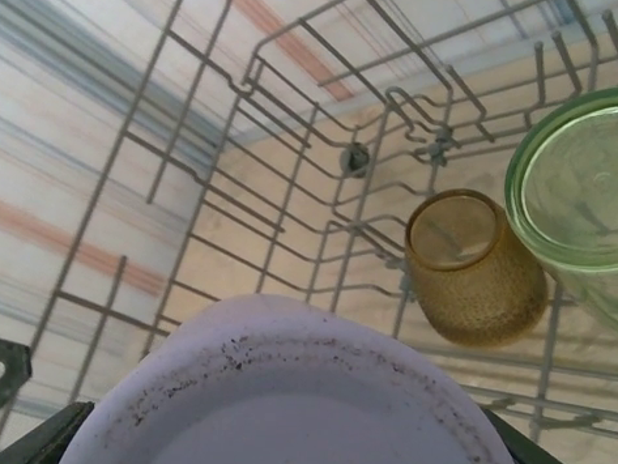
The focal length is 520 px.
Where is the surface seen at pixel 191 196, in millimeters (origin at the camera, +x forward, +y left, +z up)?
(843, 195, 58)

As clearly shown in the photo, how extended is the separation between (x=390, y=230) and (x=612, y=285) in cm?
30.6

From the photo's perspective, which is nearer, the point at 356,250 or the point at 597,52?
the point at 597,52

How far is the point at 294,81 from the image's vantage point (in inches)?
26.44

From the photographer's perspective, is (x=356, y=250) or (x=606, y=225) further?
(x=356, y=250)

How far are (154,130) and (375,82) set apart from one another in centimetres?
37.4

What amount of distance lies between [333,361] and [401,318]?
1.198 ft

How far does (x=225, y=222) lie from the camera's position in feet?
2.322

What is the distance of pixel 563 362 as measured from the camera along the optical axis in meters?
0.323

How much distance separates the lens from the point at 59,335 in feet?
2.305

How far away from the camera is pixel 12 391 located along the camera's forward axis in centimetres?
22.1

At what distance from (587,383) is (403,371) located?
29.7 cm

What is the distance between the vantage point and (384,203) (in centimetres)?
49.8

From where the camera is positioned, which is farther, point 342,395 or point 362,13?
point 362,13

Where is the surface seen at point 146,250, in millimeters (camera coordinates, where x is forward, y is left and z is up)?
(796, 256, -29)

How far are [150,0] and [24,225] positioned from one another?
0.342 meters

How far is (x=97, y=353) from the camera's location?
73.6 centimetres

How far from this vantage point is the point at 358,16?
54.0 cm

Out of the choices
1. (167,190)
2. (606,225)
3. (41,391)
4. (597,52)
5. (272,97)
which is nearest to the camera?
(606,225)

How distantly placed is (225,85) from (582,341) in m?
0.565

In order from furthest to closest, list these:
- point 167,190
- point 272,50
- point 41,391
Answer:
1. point 167,190
2. point 41,391
3. point 272,50

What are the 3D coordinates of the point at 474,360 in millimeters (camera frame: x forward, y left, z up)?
(363, -115, -90)

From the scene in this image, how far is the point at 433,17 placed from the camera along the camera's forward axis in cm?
51.4
